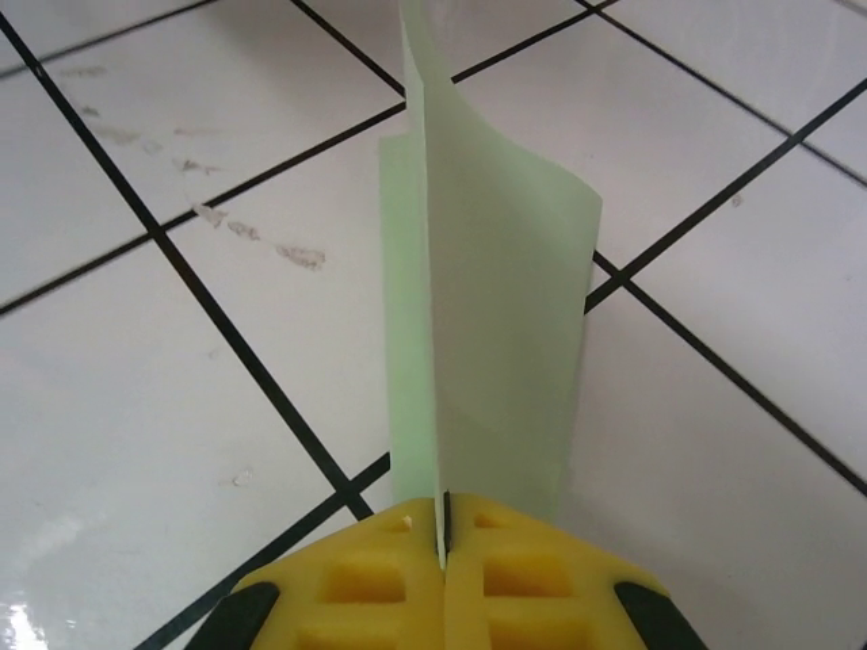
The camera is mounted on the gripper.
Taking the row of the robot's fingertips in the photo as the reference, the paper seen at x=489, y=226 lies above it.
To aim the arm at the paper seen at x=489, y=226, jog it 2 centimetres to the right and 3 centimetres up.
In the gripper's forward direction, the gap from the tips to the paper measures 9 centimetres.
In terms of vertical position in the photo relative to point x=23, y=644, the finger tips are further up.
